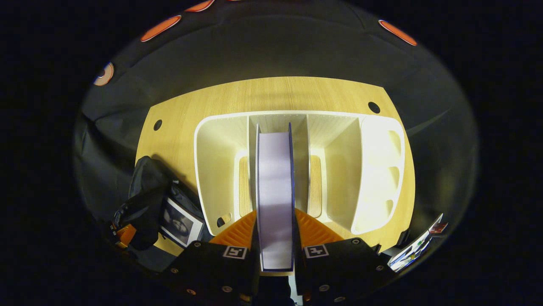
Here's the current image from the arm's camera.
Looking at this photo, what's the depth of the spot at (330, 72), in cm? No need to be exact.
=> 32 centimetres
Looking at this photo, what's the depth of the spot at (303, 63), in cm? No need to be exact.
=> 29 centimetres
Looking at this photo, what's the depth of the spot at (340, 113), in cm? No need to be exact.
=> 16 centimetres
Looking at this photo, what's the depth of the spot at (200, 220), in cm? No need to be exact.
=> 27 centimetres
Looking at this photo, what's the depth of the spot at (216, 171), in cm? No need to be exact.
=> 24 centimetres
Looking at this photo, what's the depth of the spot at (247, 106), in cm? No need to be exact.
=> 37 centimetres
